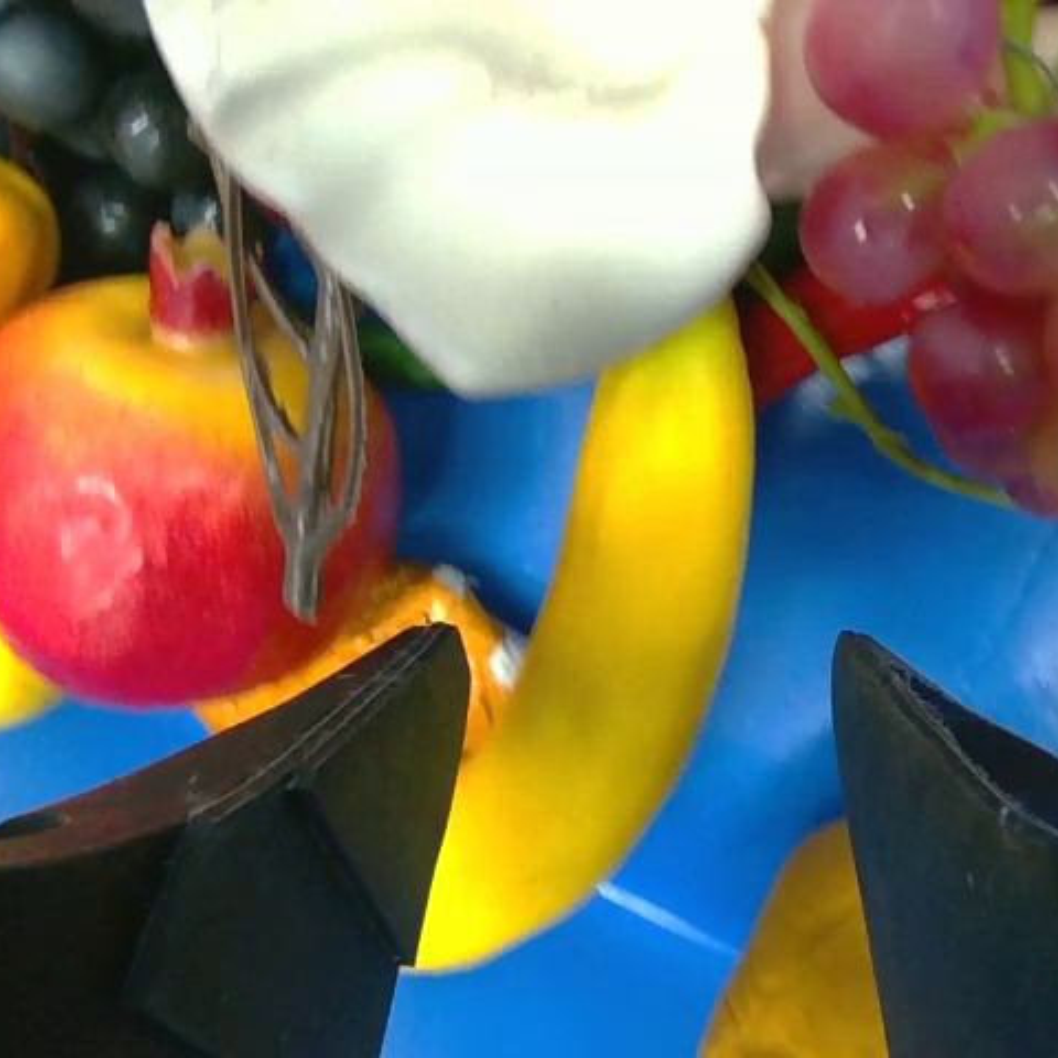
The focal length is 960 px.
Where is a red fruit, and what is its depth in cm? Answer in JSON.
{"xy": [93, 479], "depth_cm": 14.3}
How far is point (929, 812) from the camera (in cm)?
9.1
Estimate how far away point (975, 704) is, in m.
0.186
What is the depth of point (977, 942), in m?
0.076
